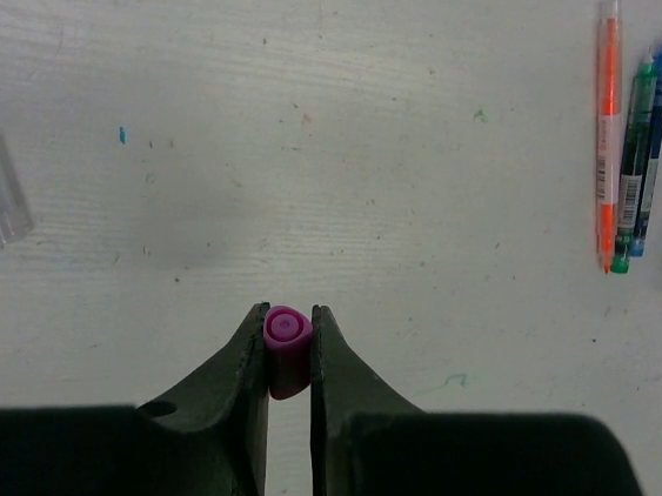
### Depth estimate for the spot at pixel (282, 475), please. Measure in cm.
25.0 centimeters.

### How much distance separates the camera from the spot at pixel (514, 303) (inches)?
10.2 inches.

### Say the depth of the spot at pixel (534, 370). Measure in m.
0.281 meters.

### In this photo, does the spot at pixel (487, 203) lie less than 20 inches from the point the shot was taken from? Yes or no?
Yes.

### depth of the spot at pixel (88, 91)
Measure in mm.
167 millimeters.

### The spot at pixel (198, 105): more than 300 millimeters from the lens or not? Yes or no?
No.

